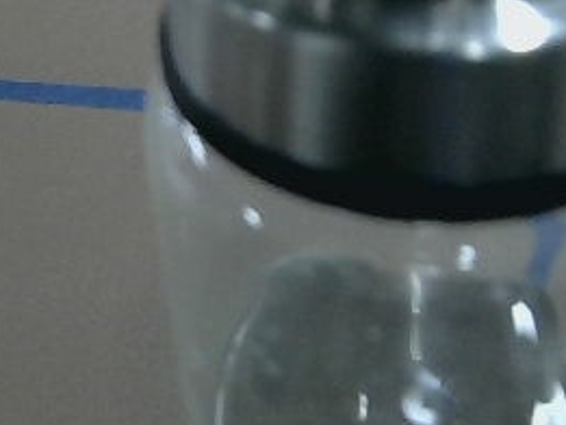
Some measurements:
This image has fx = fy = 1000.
- Need depth of point (x=35, y=14) from the camera. I need it in mm. Reply in plain English.
- Roughly 356 millimeters.
- Is point (x=274, y=343) farther from the camera than point (x=365, y=191), or is it the other way around? Reply in plain English.
- Looks like point (x=274, y=343).
- What's the distance to point (x=367, y=35) from the camera position? I need it in mm. Reply in plain English.
- Somewhere near 80 millimeters.
- Point (x=367, y=35) and point (x=35, y=14): distance? I need it in mm. Reply in plain English.
- I get 297 millimeters.
